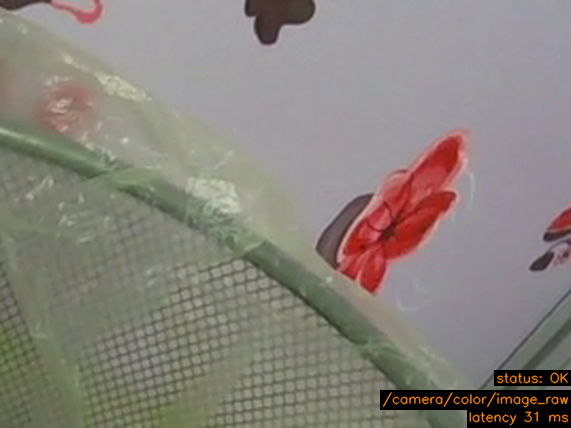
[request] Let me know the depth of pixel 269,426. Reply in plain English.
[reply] 0.235 m, roughly.
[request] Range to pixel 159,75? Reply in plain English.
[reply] Maybe 0.289 m.
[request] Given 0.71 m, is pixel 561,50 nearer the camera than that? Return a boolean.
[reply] True
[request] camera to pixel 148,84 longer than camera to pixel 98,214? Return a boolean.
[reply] True
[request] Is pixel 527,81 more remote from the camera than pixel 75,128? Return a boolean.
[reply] True
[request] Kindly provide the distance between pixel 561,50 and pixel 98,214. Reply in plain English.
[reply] approx 0.274 m
